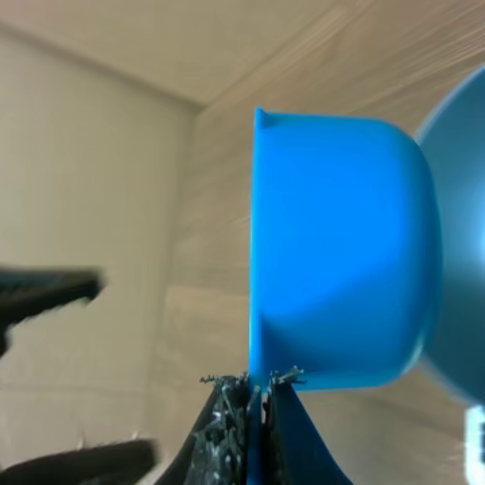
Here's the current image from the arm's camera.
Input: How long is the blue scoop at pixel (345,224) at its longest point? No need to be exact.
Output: 0.07 m
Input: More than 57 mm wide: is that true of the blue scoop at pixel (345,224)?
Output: No
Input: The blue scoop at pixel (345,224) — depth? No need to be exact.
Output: 0.09 m
